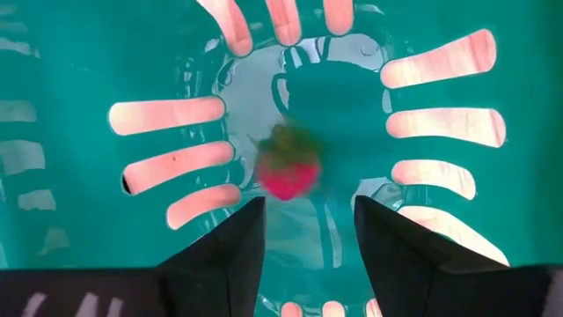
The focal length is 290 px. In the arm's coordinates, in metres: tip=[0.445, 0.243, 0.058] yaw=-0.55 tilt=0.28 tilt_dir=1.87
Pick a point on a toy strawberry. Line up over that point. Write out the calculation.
Toy strawberry: pixel (288, 163)
Where the gripper would land: (326, 174)
Offset right in the image ~ -0.023 m
Offset up in the image ~ 0.006 m
Image right, in the arm's axes = (cos(yaw), sin(yaw)) = (cos(-0.55), sin(-0.55)) = (0.853, -0.523)
Image up, in the arm's axes = (-sin(yaw), cos(yaw)) = (0.523, 0.853)
Move = offset right * image right + offset up * image up = -0.023 * (0.853, -0.523) + 0.006 * (0.523, 0.853) = (-0.016, 0.017) m
Goal = tip + move = (0.445, 0.243) + (-0.016, 0.017) = (0.429, 0.260) m
Length of the move = sqrt((-0.016)**2 + 0.017**2) = 0.023 m
Already lined up (within 0.02 m)? 0.023 >= 0.02, so no
